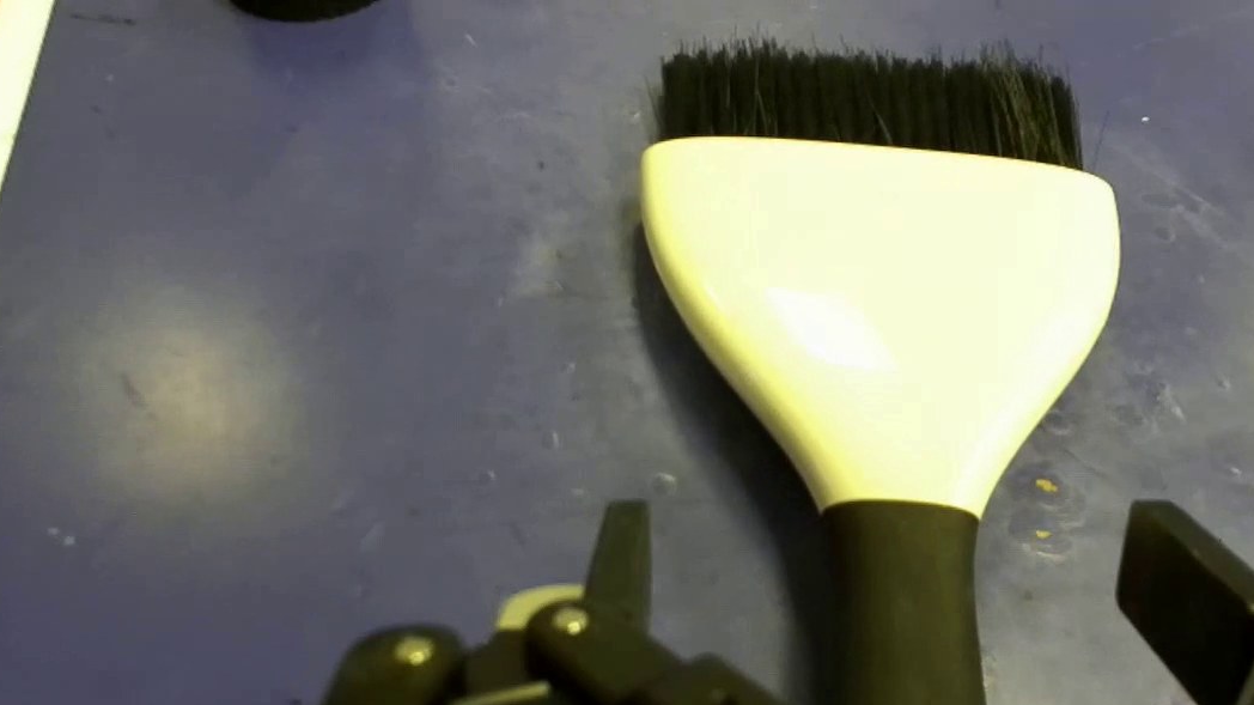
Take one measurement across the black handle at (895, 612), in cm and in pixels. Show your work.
Actual span ≈ 3.0 cm
Edges: (838, 616), (974, 608)
Span in pixels = √((974 - 838)² + (616 - 608)²) = 136 px
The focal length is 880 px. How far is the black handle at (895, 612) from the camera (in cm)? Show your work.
Depth = focal length · actual span / span in pixels = 880 · 3.0 / 136 = 19.4 cm
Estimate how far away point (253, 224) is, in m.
0.272
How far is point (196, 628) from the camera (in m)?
0.206
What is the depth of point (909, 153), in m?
0.263
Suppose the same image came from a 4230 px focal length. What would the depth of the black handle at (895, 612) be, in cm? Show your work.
Depth = focal length · actual span / span in pixels = 4230 · 3.0 / 136 = 93.3 cm
